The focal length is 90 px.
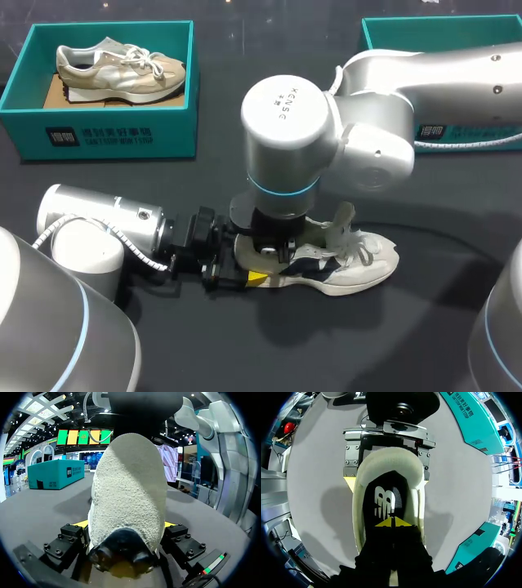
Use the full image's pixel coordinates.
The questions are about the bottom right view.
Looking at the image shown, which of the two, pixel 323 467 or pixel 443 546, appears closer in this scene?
pixel 323 467

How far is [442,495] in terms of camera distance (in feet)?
0.597

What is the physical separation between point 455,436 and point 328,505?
0.396 meters

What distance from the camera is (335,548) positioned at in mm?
148

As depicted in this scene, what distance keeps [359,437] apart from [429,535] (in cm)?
25.3

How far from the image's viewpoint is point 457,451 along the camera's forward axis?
7.39 inches

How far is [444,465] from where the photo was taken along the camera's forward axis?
18.0 centimetres

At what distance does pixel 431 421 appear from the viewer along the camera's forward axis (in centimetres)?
17.3

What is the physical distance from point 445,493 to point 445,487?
0.046 ft

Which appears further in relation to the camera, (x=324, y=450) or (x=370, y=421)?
(x=324, y=450)

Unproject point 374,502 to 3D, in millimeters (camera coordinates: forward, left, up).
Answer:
(118, 25, -22)

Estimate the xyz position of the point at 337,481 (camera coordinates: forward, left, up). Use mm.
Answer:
(148, 111, 10)

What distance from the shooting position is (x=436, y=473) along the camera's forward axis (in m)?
0.177

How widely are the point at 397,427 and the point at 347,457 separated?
0.075 m

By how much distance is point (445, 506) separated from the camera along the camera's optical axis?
0.185m

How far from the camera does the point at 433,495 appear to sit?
17.8 centimetres

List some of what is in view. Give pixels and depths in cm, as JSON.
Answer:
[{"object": "black foam insole", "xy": [383, 494], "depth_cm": 11.9}]

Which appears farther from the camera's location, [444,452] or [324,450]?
[444,452]
